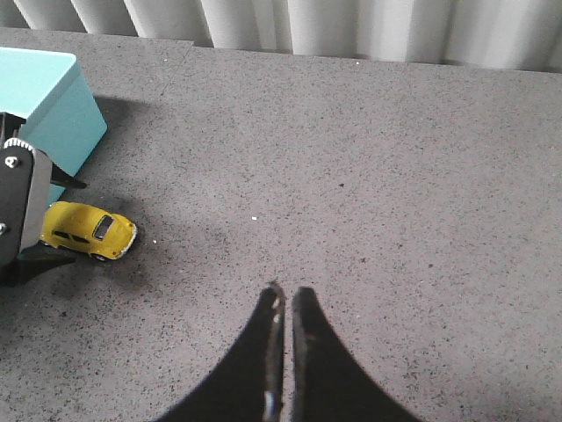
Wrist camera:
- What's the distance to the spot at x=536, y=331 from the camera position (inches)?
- Depth: 13.8 in.
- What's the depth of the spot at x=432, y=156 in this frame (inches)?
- Estimated at 18.5 in.
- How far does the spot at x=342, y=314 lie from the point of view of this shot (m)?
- It's 0.376 m away.
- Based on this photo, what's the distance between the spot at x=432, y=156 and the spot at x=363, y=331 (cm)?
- approx 21.2 cm
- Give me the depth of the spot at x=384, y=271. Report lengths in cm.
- Looks like 39.6 cm.
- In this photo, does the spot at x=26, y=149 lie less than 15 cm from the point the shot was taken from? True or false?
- false
